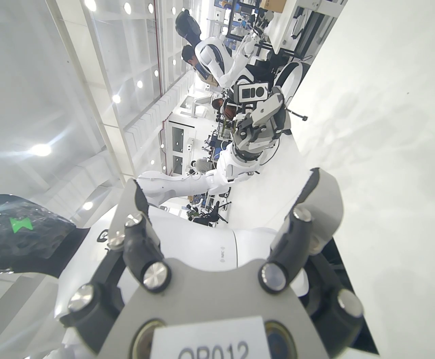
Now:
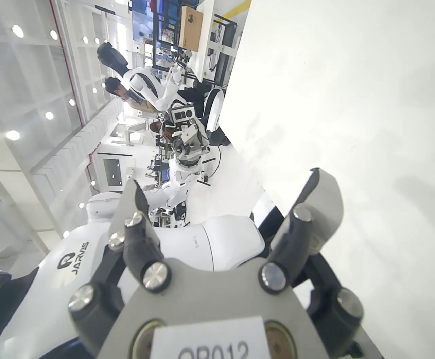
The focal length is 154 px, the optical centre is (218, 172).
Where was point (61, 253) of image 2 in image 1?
[103, 226]
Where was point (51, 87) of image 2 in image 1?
[143, 59]
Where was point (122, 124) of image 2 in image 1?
[191, 96]
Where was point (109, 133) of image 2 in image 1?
[180, 104]
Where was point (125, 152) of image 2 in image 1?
[190, 123]
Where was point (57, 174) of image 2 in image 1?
[139, 135]
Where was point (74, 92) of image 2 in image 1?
[159, 64]
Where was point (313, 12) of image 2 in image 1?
out of view
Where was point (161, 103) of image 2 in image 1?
[226, 79]
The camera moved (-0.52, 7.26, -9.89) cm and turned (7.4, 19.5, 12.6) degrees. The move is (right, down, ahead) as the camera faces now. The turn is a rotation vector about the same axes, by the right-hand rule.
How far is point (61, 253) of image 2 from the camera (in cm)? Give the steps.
Same point in image 1: (103, 226)
Lens distortion: too large to triangulate
Estimated depth: about 35.8 cm
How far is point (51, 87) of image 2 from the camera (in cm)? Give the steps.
Same point in image 1: (143, 59)
Lens distortion: too large to triangulate
Estimated depth: about 379.1 cm
